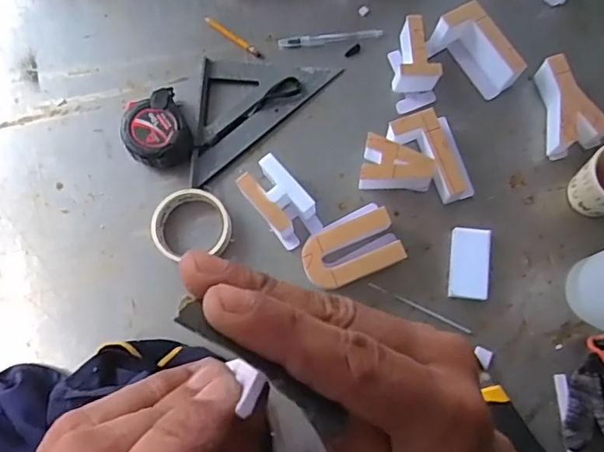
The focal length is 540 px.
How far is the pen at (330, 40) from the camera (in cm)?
72.1
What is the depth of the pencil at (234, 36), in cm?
71.8
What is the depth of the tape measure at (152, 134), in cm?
67.4
